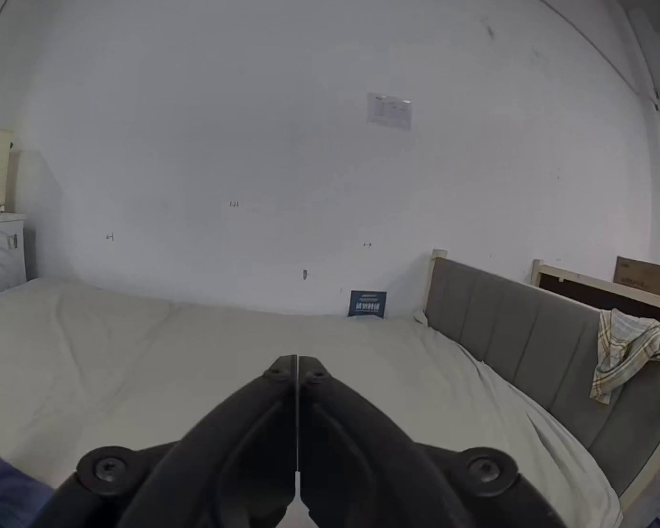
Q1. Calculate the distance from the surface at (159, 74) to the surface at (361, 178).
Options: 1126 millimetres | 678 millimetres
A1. 1126 millimetres

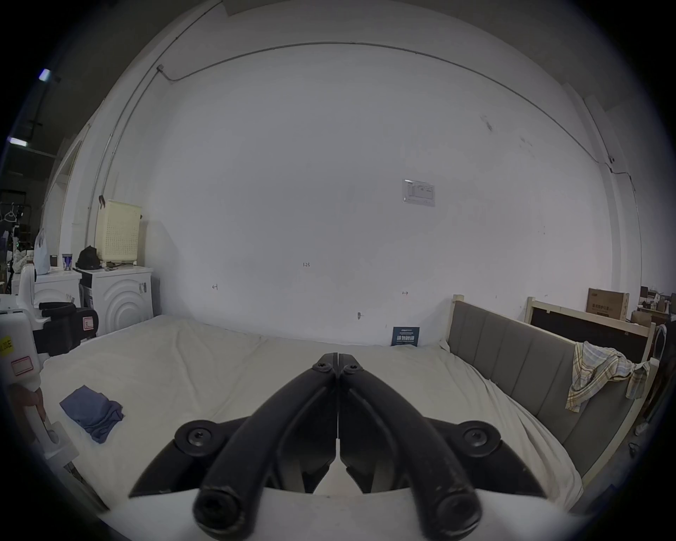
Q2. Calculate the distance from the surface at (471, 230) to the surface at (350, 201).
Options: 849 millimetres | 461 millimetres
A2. 849 millimetres

